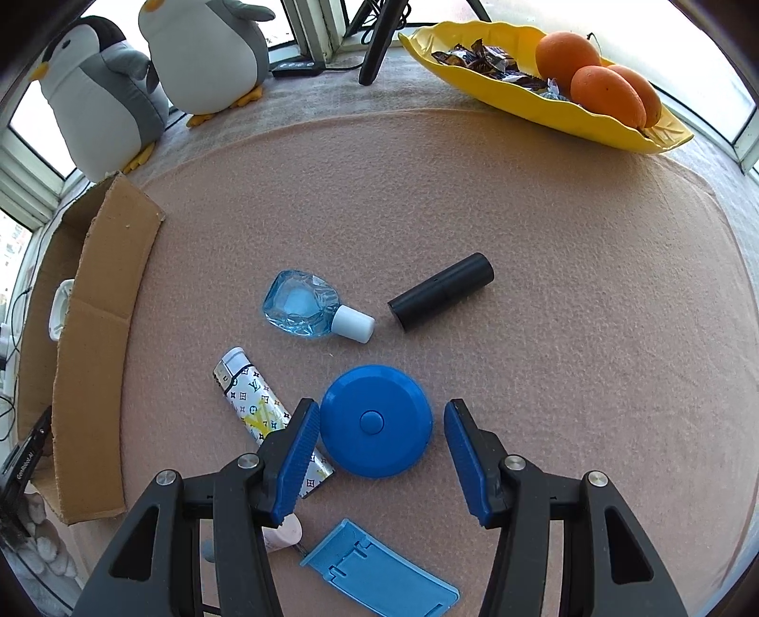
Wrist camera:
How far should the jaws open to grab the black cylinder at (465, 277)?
1.6 centimetres
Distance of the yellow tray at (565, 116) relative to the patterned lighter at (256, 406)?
25.0 centimetres
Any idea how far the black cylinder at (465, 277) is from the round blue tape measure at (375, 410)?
7.2 centimetres
